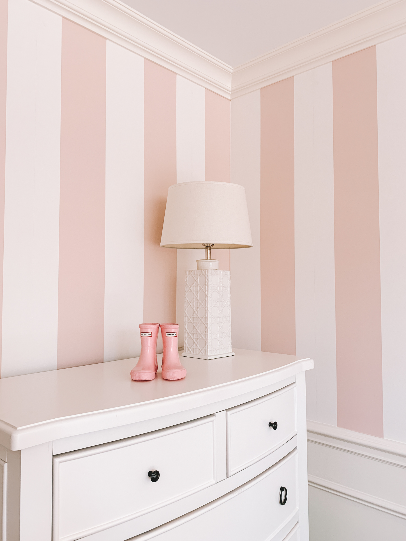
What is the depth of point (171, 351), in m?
1.07
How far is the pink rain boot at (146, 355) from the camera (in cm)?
103.6
